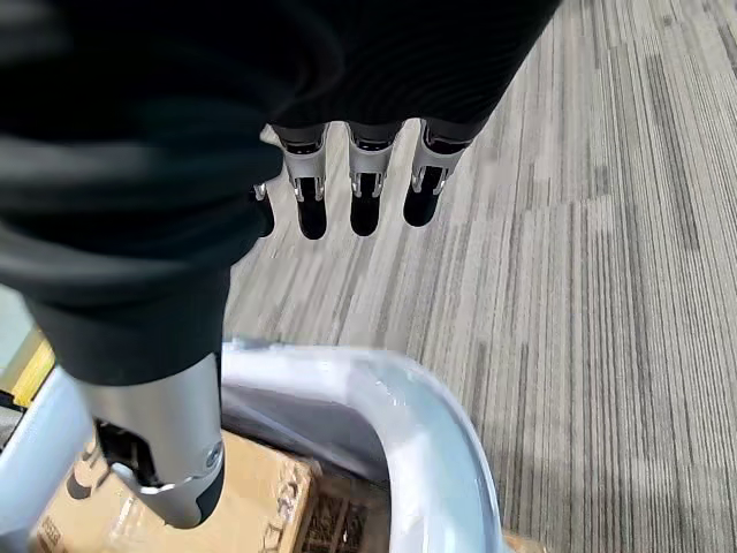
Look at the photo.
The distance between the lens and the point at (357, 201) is 6.9 inches.
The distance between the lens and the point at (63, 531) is 10.2 inches.
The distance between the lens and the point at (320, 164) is 6.1 inches.
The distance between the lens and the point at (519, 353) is 21.5 inches.
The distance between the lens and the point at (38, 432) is 11.9 inches.
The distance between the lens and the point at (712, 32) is 25.1 inches.
